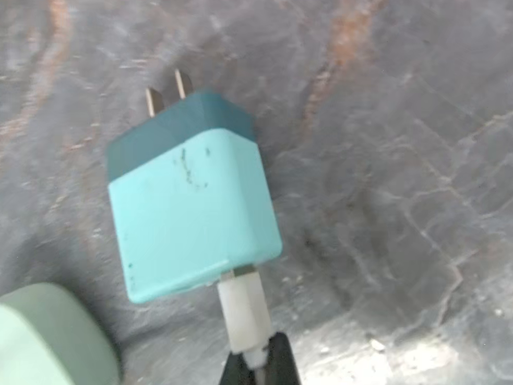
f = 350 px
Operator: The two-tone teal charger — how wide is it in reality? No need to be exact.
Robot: 4 cm
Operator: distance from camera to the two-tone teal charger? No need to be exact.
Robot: 9 cm
